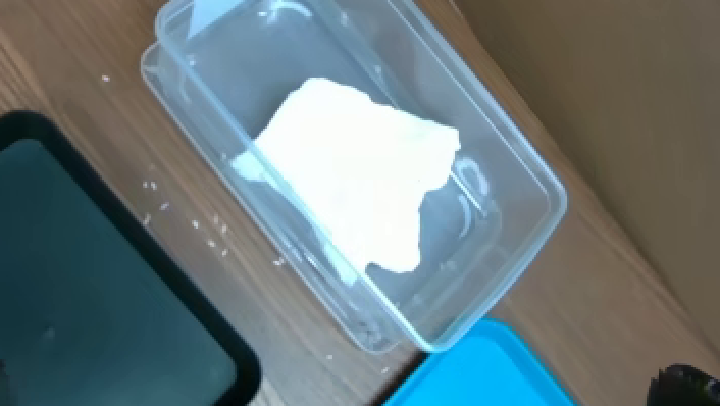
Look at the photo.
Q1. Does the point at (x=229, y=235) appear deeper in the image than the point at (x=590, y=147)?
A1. No.

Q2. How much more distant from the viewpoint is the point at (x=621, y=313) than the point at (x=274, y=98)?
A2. Close to 107 mm.

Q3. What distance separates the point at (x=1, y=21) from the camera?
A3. About 502 mm from the camera.

